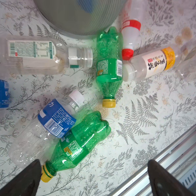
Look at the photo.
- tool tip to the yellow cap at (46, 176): 16.5 cm.
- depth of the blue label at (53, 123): 19.4 cm.
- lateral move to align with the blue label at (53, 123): 7.2 cm to the left.
